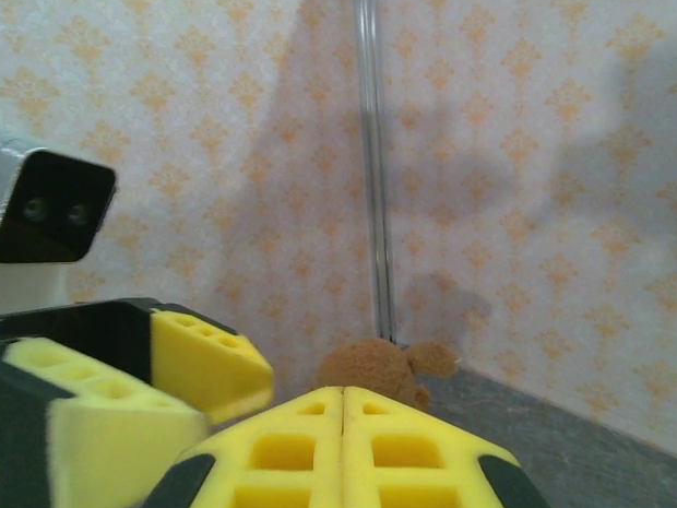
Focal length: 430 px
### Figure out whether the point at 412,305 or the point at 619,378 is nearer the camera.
the point at 619,378

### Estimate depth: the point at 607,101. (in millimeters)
540 millimetres

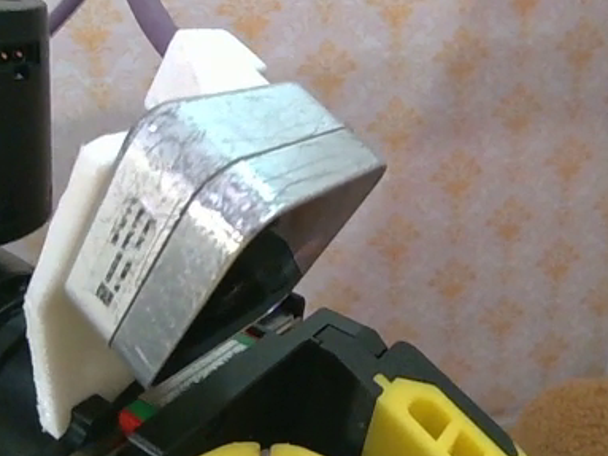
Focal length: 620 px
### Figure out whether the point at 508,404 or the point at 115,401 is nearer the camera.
the point at 115,401

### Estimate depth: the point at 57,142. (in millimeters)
547 millimetres

